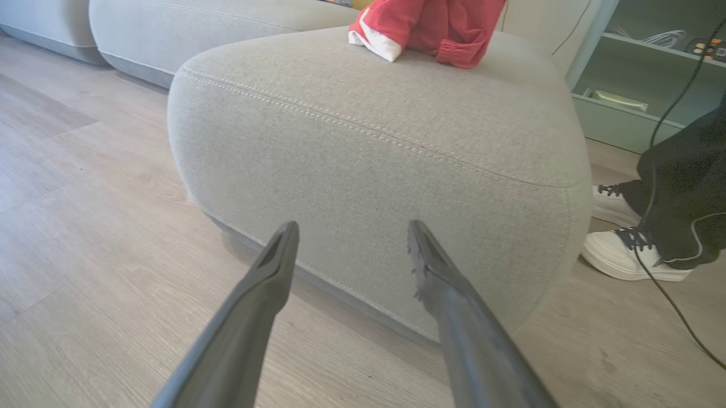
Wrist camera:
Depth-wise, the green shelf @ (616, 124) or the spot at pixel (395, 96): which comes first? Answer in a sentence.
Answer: I'd say the spot at pixel (395, 96).
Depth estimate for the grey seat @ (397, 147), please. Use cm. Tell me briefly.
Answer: Roughly 25.5 centimetres.
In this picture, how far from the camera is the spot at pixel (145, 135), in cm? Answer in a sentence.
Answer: I'd estimate 85.2 centimetres.
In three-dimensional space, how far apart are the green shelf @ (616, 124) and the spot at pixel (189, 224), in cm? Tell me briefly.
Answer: Around 176.1 centimetres, point to point.
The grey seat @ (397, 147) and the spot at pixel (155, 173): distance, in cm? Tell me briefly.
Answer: 72.4 centimetres
